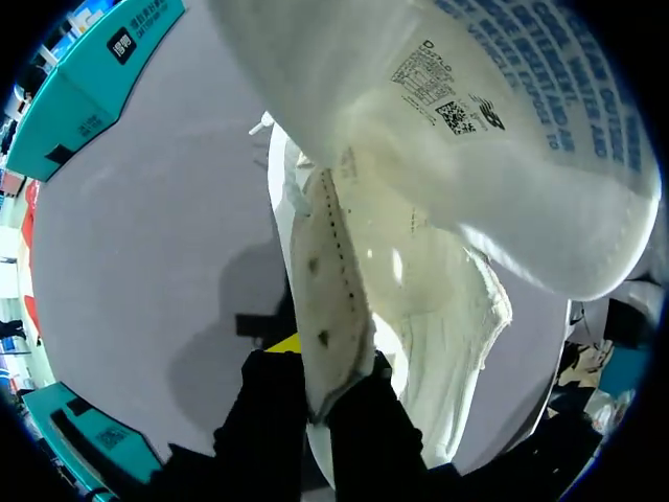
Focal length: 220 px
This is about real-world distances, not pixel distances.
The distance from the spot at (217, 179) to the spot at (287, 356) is 14 cm.
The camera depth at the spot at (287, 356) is 8 cm.
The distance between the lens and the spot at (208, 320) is 15 cm.
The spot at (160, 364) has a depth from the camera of 14 cm.
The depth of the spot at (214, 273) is 15 cm.
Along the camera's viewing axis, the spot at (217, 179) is 15 cm out.
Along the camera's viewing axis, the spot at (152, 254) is 15 cm out.
